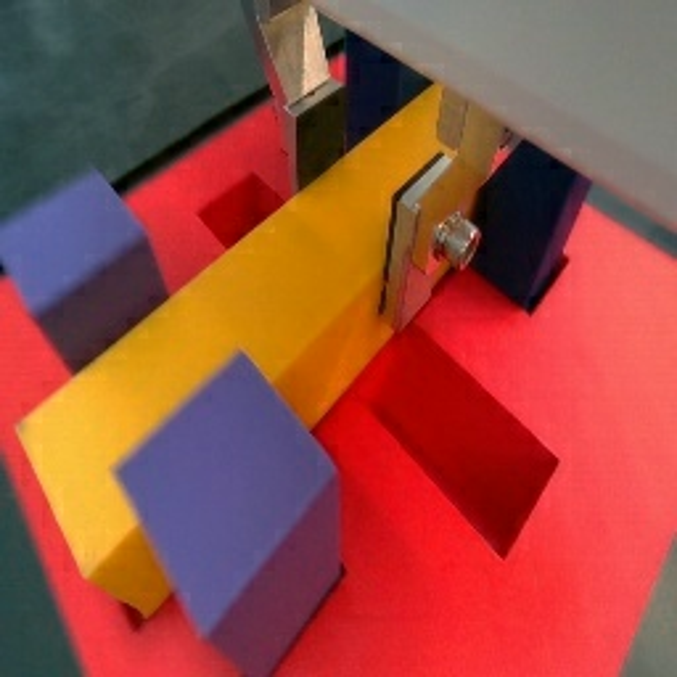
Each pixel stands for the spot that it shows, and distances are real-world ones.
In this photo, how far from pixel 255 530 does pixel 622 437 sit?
0.128 meters

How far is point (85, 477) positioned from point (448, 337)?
0.121 metres

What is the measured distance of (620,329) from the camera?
15.6 centimetres

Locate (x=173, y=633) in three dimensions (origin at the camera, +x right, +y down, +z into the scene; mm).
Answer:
(-42, 59, 110)

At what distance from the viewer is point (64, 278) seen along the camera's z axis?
100mm

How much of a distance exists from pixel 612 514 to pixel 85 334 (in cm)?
15.7

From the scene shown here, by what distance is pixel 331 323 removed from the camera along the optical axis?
0.115 m

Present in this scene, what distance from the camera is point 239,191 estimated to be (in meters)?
0.206

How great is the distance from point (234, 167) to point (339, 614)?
0.162 meters

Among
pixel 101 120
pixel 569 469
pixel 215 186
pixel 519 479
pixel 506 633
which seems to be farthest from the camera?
pixel 101 120

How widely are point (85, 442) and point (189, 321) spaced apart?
0.033 metres

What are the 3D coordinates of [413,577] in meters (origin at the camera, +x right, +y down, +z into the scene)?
(0.024, 0.050, 0.117)

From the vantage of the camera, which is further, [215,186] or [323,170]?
[215,186]

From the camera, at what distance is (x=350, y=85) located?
0.593 ft

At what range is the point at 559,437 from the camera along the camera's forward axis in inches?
5.37

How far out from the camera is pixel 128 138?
0.288m

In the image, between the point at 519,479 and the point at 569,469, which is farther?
the point at 519,479

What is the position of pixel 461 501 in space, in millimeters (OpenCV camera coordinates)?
(56, 51, 176)

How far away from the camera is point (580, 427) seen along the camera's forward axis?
0.452ft

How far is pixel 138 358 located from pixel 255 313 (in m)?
0.031

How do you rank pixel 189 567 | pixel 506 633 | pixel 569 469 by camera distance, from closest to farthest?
pixel 189 567, pixel 506 633, pixel 569 469

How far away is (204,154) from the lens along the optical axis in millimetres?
214

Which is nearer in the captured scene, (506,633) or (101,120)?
(506,633)
